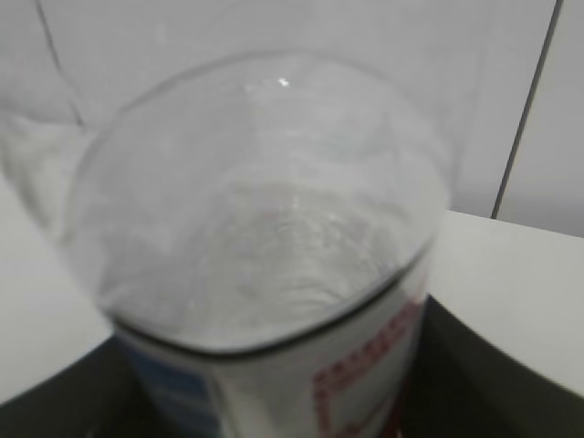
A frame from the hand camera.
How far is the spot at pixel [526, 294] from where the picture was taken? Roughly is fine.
27 cm.
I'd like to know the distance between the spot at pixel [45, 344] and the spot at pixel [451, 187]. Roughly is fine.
29 cm.
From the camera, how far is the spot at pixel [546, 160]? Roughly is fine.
31 cm.
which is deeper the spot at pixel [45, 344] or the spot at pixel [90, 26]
The spot at pixel [90, 26].
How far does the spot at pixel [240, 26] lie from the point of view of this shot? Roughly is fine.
34 cm.
